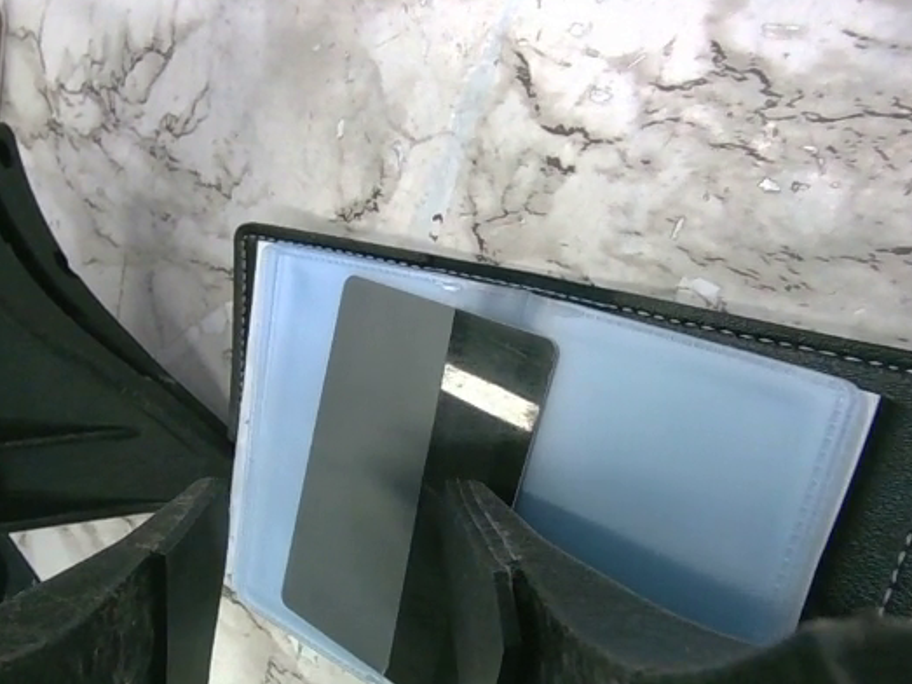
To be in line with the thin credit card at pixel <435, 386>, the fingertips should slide 2.0cm to the right.
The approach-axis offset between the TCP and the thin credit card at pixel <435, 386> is 2.1cm.
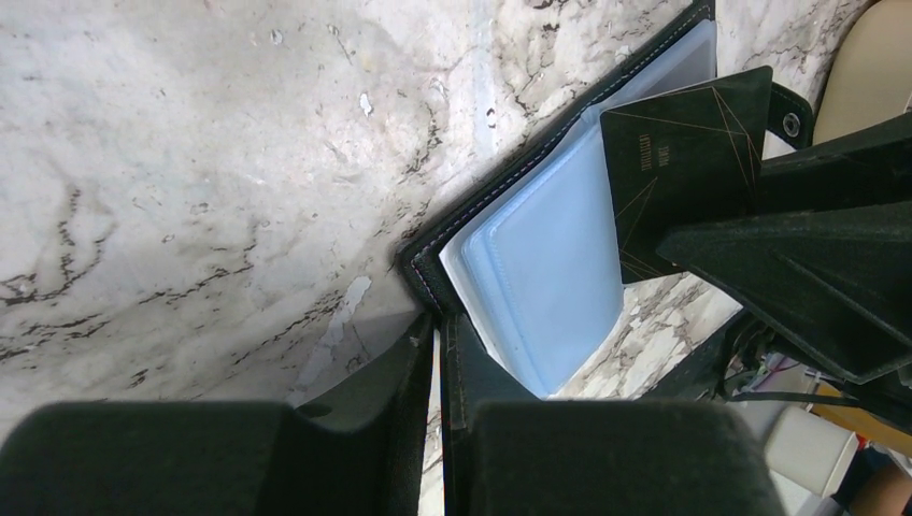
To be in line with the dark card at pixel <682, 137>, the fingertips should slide 8.6cm to the right.
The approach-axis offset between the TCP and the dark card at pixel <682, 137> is 5.7cm.
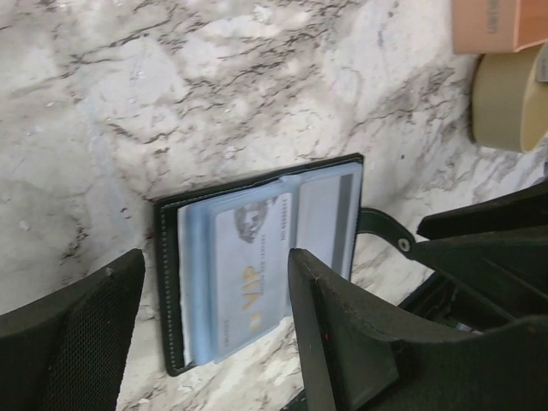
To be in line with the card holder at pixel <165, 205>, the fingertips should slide 2.4cm to the left.
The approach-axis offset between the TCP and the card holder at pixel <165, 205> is 2.9cm.
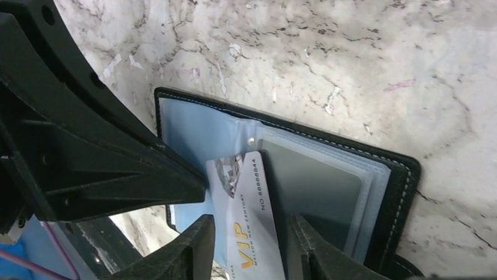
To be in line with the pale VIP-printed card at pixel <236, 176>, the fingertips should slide 0.8cm to the left.
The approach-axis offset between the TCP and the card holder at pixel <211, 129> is 5.4cm.
